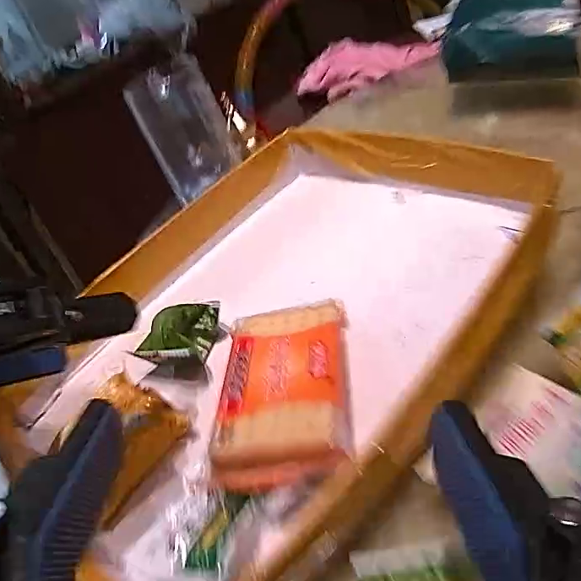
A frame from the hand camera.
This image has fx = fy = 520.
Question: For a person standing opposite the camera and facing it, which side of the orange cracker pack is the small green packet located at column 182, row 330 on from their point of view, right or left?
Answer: Right

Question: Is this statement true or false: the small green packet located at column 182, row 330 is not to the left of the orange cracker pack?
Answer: False

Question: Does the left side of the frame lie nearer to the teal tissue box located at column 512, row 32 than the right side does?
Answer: No

